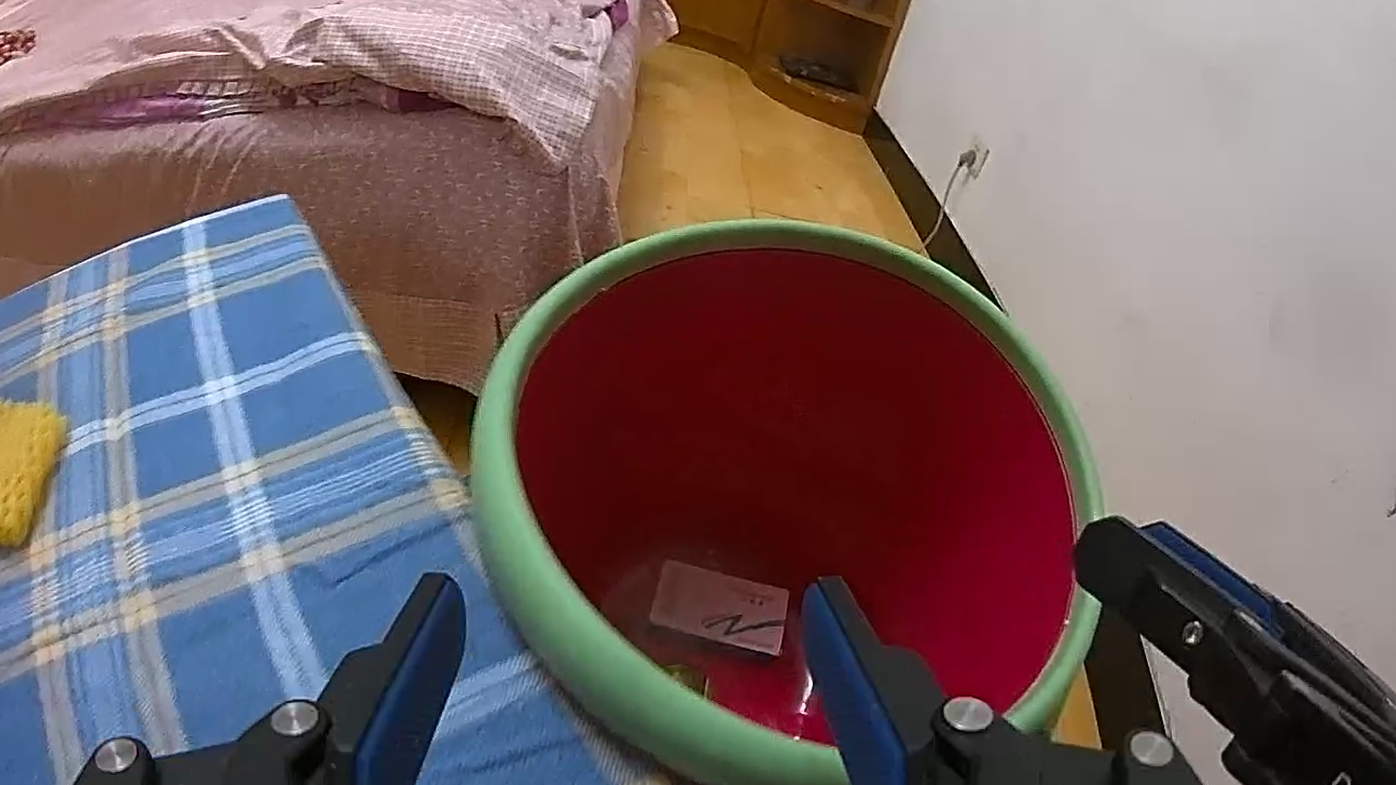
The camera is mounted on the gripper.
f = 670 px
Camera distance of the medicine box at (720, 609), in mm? It's about 412 mm away.
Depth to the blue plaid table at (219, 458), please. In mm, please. It's about 199 mm away.
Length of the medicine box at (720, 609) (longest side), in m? 0.087 m or so.
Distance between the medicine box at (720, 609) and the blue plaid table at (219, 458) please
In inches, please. Approximately 12.3 in.
